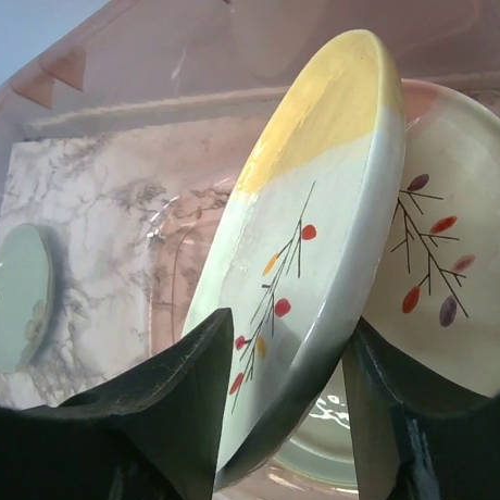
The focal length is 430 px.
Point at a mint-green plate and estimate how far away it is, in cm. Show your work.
Pixel: (21, 279)
Edge pixels: (19, 226), (19, 370)
Size in the image = 370 - 226 = 144 px
Physical size ≈ 19.8 cm
Distance = focal length · physical size / size in the image = 430 · 19.8 / 144 = 59.1 cm
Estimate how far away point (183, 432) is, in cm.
8.9
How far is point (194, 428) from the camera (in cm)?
9.7
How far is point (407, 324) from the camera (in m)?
0.208
